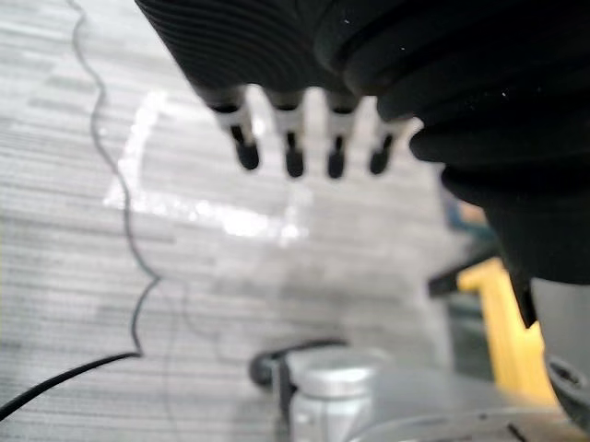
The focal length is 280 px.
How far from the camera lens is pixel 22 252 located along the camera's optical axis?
18.08 inches

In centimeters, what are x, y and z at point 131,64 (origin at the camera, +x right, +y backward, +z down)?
(-40.4, -64.8, -39.3)

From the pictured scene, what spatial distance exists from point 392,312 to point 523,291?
511mm

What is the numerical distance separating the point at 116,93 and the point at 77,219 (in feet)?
1.008

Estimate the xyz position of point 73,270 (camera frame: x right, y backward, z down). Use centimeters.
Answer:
(-38.7, -46.5, 6.6)

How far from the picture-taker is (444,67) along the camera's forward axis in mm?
48

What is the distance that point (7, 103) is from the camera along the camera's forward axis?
54.6cm

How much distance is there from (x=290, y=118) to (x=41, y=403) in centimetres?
52.7

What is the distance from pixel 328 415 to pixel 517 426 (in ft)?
0.355

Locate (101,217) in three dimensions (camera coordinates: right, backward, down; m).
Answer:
(-0.369, -0.508, -0.025)

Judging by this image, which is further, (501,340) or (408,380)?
(501,340)

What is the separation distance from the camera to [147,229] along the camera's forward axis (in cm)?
51.6

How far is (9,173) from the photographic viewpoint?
49.9 centimetres

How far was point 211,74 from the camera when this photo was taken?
8.2 centimetres

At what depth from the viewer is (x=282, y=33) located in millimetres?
66

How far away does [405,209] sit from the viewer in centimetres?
64.3

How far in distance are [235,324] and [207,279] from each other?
0.096 meters

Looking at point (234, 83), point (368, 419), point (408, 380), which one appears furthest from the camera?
point (408, 380)

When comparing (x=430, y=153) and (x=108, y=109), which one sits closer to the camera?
(x=430, y=153)

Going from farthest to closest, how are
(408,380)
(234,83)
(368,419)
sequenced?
1. (408,380)
2. (368,419)
3. (234,83)

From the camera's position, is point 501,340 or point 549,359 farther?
point 501,340

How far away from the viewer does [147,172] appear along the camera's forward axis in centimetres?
55.8

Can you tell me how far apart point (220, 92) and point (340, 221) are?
0.519 metres
